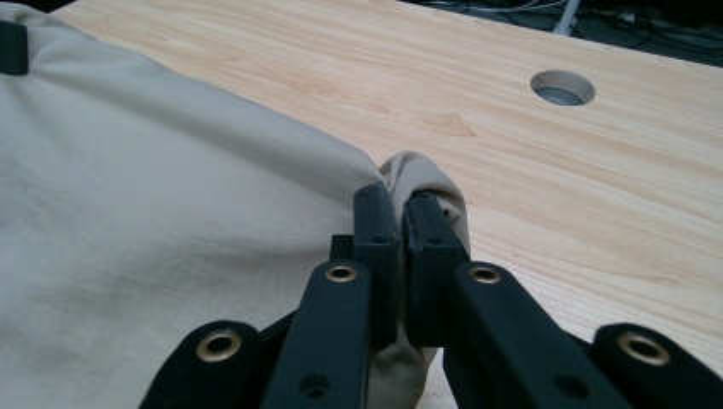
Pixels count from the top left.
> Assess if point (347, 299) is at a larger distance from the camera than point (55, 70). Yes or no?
No.
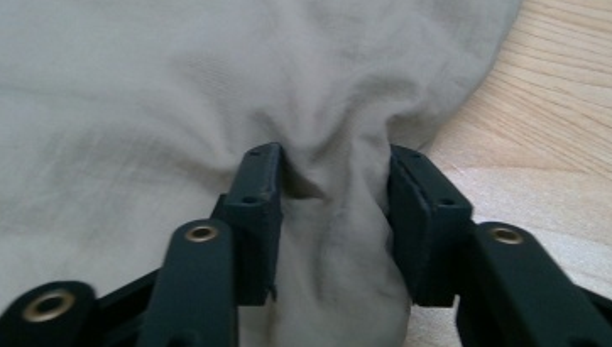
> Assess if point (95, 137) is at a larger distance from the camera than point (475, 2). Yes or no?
No.
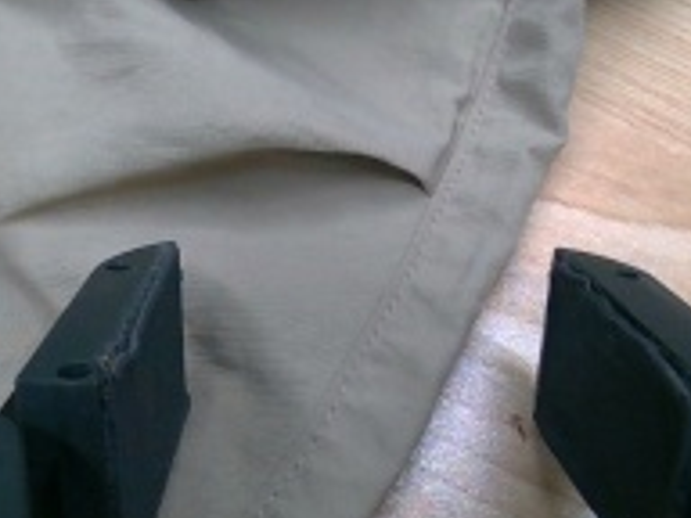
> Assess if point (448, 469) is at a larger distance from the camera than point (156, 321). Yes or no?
Yes.
